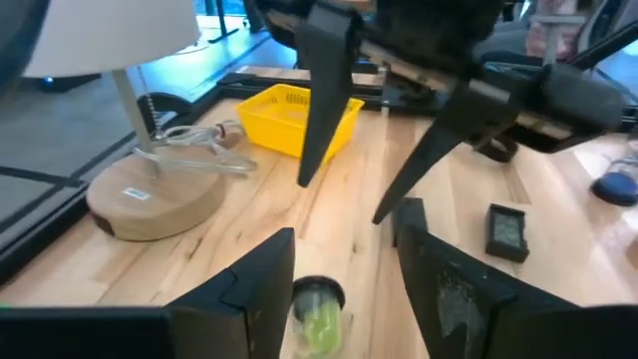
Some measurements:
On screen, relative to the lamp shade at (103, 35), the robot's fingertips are lower.
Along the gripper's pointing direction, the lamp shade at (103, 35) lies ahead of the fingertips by 14.4 cm.
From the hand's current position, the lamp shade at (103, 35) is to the left.
